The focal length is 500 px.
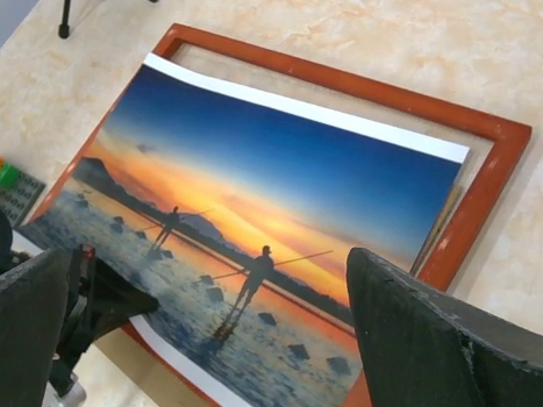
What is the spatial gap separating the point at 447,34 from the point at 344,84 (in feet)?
0.359

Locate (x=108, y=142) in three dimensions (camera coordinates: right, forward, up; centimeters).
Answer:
(-20.6, 61.6, 7.7)

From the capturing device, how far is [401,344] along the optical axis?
109 millimetres

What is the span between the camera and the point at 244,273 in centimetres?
47.9

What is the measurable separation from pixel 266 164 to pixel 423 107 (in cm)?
15.9

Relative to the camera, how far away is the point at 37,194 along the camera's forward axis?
62.6cm

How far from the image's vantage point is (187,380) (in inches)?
17.99

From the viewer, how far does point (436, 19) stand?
52.6 cm

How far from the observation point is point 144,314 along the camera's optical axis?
19.56 inches

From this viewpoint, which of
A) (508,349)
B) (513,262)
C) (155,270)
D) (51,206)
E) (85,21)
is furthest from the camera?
(85,21)

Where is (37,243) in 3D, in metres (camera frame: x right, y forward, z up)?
(-0.285, 0.587, -0.049)

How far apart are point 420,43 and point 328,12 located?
119 millimetres

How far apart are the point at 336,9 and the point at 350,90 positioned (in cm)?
12.0

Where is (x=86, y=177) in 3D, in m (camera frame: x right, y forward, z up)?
(-0.230, 0.604, 0.032)

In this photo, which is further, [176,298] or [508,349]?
[176,298]

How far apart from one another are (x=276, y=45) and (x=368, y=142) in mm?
180

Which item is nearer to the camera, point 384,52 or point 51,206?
point 384,52

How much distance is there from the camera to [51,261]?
129 mm

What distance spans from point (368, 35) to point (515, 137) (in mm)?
195

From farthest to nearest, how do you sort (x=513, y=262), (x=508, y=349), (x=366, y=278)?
(x=513, y=262)
(x=366, y=278)
(x=508, y=349)

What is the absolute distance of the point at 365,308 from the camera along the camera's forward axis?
5.29 inches

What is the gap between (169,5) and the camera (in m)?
0.688

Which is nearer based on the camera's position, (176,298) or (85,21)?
(176,298)
